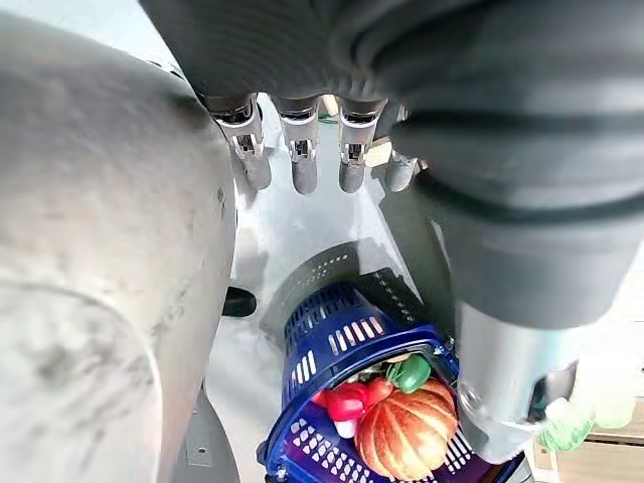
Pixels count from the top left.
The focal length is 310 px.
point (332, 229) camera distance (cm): 62.5
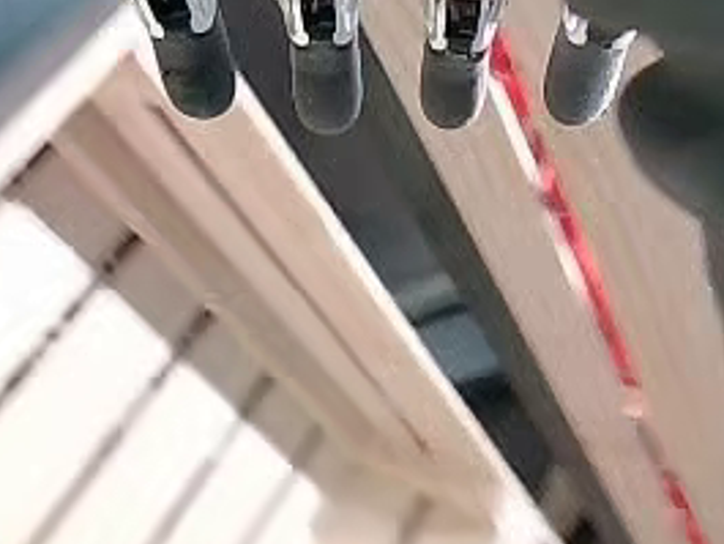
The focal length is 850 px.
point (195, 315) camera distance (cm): 55.8
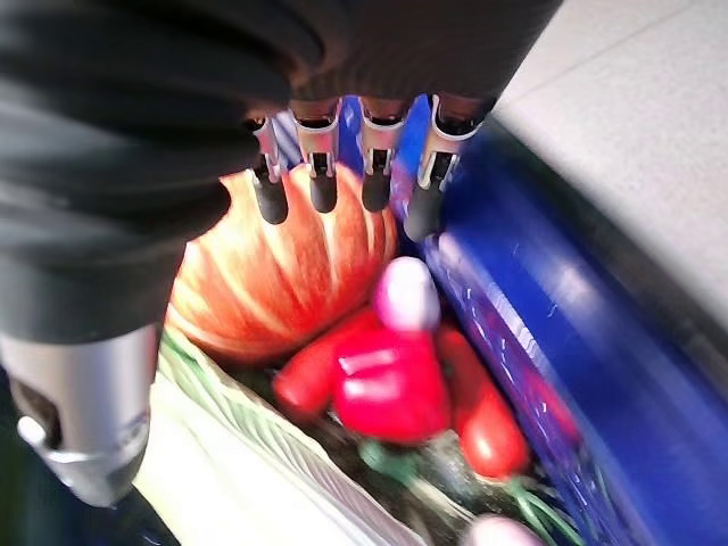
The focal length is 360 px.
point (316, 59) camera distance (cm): 6.4
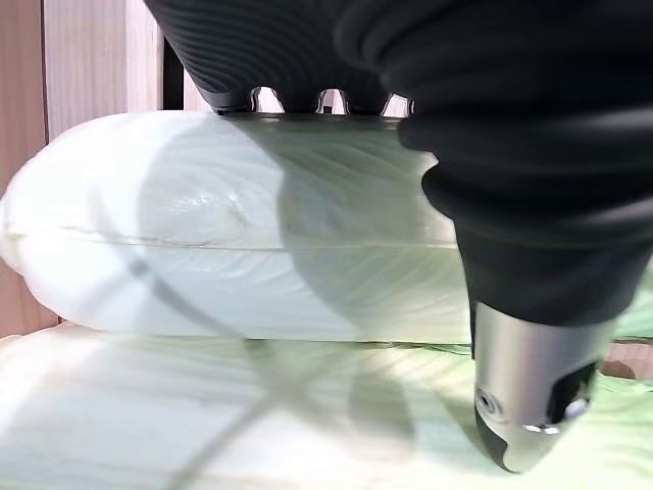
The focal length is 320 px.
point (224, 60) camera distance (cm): 7.6
